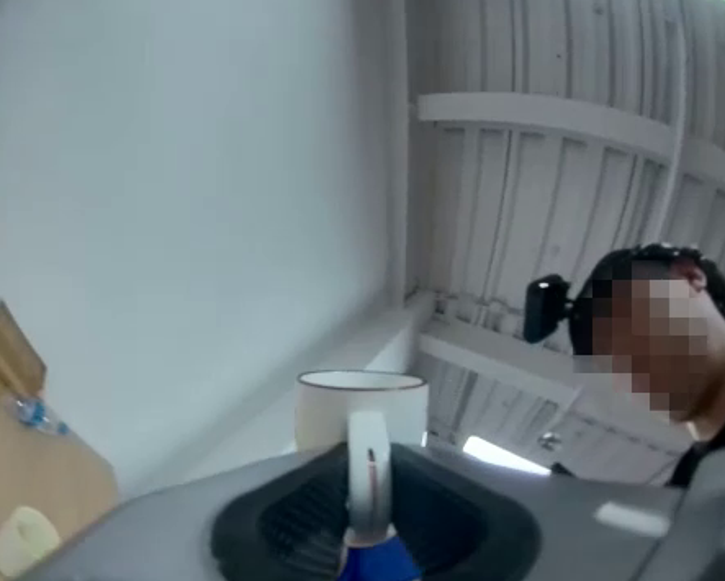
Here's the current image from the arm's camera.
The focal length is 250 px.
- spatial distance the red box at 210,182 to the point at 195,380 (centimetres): not in the image
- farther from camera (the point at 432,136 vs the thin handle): point at 432,136
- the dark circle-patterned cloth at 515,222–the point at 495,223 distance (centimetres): dark circle-patterned cloth not visible
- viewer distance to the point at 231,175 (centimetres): 74.0
